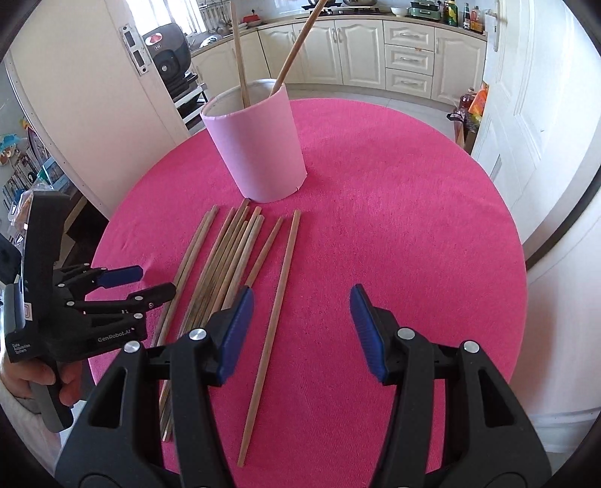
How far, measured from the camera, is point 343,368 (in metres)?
0.145

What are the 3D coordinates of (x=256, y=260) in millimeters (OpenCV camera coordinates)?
(-41, 25, 208)

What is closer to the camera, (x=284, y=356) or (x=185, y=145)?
(x=284, y=356)

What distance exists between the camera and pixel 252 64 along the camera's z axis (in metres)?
1.820

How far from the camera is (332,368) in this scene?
0.481ft

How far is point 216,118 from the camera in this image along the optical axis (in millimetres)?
164

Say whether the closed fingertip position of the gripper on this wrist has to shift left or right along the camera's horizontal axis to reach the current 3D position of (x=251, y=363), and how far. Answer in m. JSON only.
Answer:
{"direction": "left", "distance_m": 0.040}

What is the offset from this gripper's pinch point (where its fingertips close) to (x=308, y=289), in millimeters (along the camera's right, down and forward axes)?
(5, 10, 57)

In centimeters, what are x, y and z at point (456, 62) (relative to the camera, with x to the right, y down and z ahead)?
(117.8, -130.6, 110.2)

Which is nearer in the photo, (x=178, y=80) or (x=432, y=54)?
(x=178, y=80)

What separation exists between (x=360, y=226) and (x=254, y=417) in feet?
0.615

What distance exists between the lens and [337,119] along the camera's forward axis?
32.5cm

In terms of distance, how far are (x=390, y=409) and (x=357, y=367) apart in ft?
0.141

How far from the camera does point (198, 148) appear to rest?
36.2 cm

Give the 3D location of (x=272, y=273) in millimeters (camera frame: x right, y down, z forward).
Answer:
(-26, 36, 201)

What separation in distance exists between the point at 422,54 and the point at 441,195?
186.3 cm

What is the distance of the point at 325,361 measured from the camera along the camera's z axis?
15.0cm

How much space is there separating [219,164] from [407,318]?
305 mm

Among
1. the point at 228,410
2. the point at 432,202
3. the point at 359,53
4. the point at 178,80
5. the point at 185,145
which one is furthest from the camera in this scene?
the point at 359,53

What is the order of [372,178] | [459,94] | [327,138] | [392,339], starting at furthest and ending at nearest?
[459,94] → [327,138] → [372,178] → [392,339]

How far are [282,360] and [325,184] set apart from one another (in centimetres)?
18.0

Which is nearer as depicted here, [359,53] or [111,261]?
[111,261]

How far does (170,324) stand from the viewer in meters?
0.185

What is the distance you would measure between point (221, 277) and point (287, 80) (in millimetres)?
2521

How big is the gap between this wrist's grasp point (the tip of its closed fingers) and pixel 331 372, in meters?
0.069

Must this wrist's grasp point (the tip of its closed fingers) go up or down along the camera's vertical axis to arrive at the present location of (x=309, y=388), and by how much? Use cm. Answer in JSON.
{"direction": "down", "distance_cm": 7.6}

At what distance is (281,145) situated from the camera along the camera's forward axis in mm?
200
